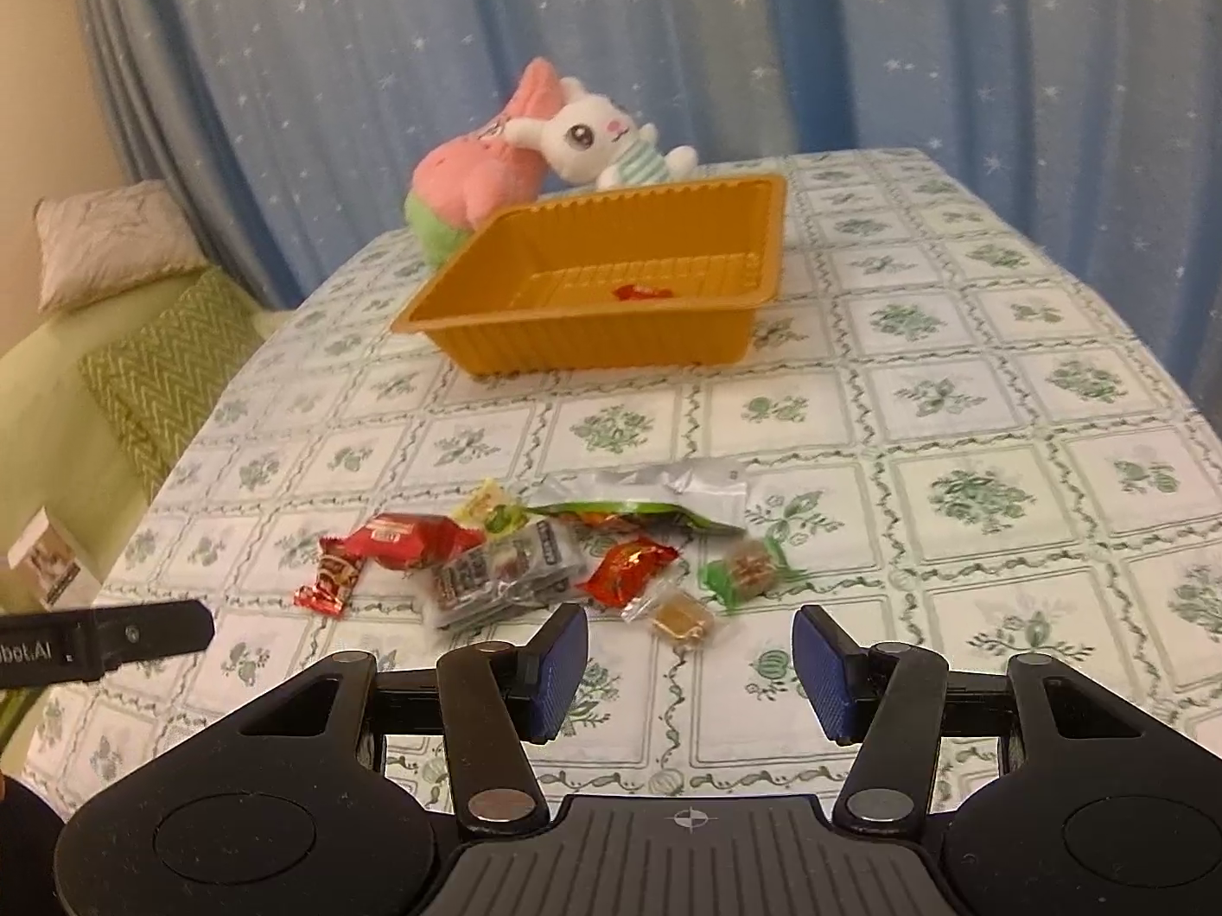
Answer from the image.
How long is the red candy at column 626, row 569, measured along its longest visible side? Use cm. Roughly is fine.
4 centimeters.

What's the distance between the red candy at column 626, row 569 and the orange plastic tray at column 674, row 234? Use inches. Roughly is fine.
14 inches.

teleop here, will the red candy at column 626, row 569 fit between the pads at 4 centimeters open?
Yes.

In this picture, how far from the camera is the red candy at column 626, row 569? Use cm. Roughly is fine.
28 centimeters.

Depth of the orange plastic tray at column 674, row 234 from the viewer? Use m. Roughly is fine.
0.53 meters.

